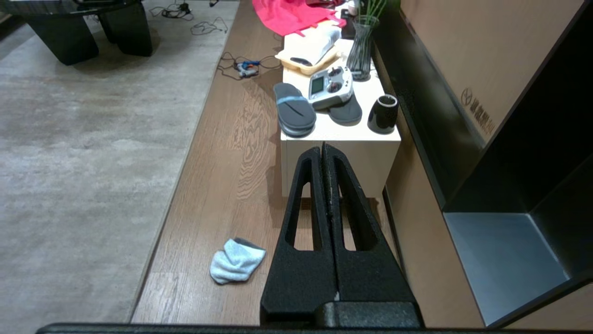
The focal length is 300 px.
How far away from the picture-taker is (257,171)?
1.363 meters

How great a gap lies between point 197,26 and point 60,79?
40.75 inches

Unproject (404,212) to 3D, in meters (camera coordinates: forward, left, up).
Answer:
(1.059, -0.389, -0.174)

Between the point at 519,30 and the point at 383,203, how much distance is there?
0.813 m

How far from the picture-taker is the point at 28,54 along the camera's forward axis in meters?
2.014

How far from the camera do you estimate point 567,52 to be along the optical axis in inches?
20.16

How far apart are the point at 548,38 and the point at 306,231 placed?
2.989 ft

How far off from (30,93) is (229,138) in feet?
4.091

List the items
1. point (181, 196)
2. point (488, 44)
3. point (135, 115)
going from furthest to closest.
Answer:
point (135, 115) > point (181, 196) > point (488, 44)

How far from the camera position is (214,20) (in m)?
2.467

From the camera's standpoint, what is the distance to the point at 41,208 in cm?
119.2

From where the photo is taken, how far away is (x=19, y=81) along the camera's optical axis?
1797mm

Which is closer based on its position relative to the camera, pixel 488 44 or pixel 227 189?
pixel 488 44

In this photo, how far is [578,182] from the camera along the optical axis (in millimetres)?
690

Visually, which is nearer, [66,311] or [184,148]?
[66,311]

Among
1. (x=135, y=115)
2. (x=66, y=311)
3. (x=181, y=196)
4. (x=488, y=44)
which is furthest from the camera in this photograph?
(x=135, y=115)

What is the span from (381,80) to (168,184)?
1.044 m

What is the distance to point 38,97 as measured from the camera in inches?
66.95

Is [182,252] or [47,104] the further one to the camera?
[47,104]

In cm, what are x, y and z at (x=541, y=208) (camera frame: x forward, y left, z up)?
(76.8, -65.0, -11.9)

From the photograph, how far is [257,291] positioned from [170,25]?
7.304 feet

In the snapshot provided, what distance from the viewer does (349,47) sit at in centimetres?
135.1

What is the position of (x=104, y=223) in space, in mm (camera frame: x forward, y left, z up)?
(1155, 742, -235)
